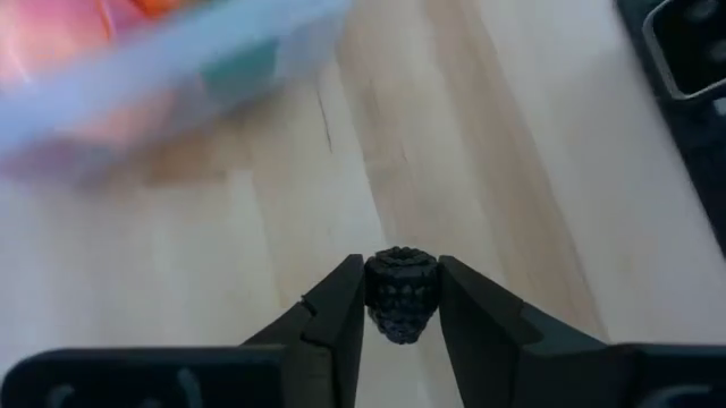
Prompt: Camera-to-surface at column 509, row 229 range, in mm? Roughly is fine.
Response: 154 mm

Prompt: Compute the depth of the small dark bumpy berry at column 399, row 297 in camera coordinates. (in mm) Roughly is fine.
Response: 97 mm

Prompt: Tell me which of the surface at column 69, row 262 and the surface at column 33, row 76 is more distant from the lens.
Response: the surface at column 69, row 262

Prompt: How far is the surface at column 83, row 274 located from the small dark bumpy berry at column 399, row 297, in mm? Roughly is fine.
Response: 125 mm

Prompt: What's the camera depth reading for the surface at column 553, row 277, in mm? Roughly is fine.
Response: 151 mm

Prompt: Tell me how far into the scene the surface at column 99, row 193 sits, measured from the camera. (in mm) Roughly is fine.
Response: 146 mm

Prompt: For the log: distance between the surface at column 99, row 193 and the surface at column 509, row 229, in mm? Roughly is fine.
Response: 169 mm

